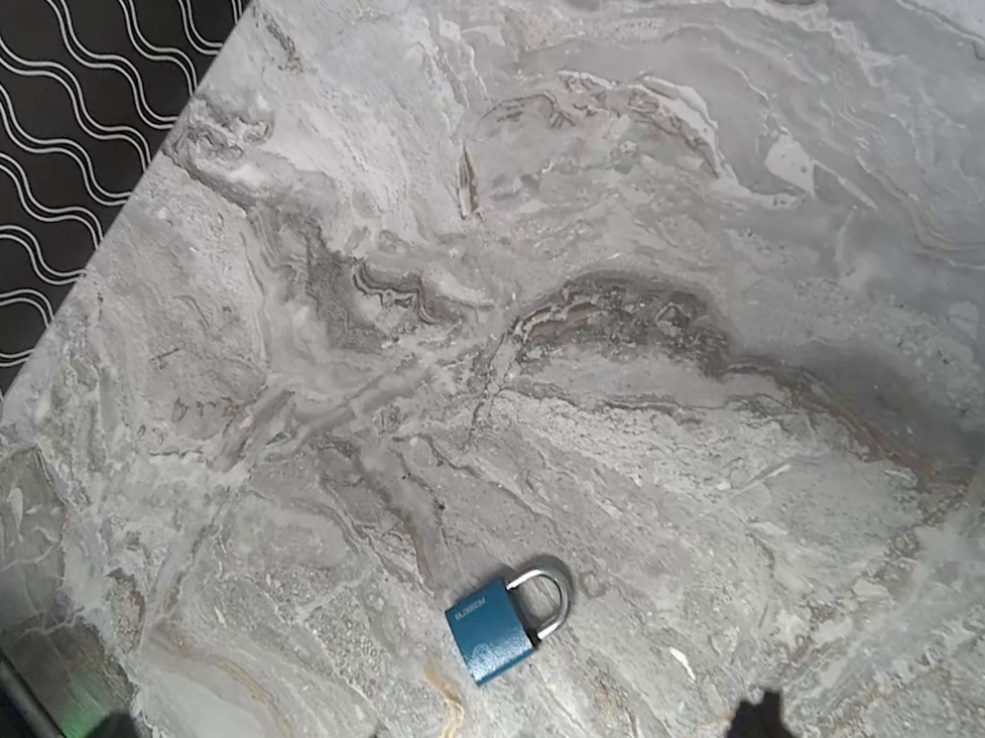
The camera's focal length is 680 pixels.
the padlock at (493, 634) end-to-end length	2.4 inches
